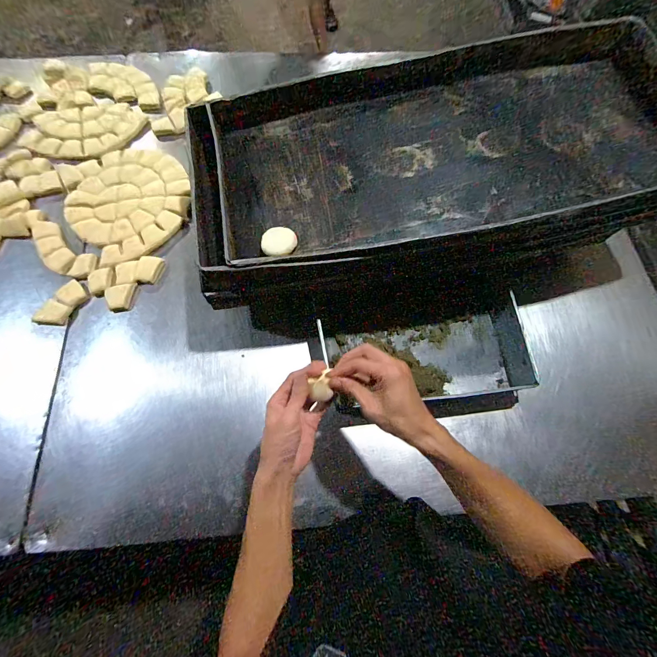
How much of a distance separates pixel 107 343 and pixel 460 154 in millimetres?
734

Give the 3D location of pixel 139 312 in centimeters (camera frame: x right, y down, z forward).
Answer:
(-37.3, -3.1, 65.6)

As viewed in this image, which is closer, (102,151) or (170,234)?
(170,234)

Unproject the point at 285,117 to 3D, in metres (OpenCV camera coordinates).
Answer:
(-0.082, -0.404, 0.639)

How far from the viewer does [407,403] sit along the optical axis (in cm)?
38.4

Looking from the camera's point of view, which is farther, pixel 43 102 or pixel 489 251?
pixel 43 102

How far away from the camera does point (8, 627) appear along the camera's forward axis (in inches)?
17.41

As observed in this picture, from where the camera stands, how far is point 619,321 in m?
0.68

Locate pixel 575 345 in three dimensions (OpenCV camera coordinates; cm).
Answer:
(50.2, 3.5, 67.6)

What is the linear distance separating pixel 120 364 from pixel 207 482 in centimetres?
27.6

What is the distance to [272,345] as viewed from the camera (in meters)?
0.65

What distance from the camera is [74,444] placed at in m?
0.58

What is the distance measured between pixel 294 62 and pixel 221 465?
1.21m

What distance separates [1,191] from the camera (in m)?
0.72

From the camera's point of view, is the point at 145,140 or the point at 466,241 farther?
the point at 145,140

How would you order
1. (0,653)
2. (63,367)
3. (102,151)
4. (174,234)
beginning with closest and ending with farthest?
1. (0,653)
2. (63,367)
3. (174,234)
4. (102,151)

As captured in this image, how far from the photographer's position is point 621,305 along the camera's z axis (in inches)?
26.88

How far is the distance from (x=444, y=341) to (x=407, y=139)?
38.3 centimetres

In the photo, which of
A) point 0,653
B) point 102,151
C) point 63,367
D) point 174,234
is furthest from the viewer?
point 102,151

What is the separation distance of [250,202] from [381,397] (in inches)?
15.96

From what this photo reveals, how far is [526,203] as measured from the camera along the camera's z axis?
0.55 meters

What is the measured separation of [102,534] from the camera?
20.89 inches

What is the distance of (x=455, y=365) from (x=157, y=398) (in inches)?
22.20
